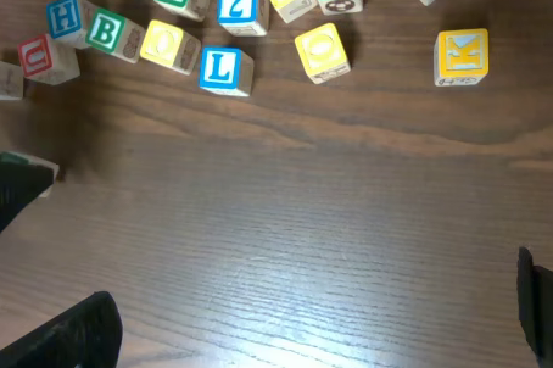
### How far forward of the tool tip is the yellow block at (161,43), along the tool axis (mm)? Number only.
236

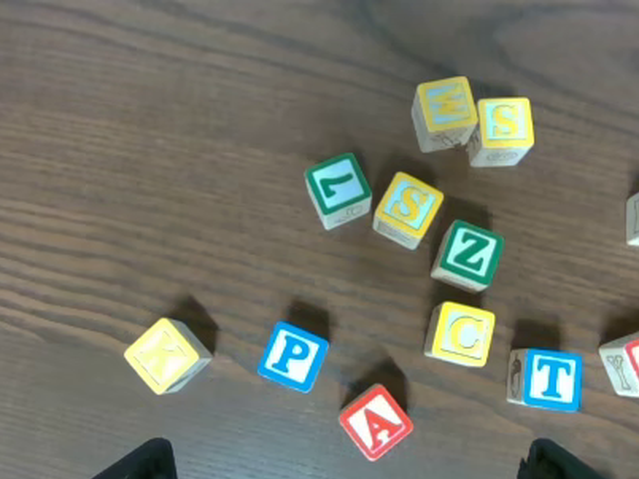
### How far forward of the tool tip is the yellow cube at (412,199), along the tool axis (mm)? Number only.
211

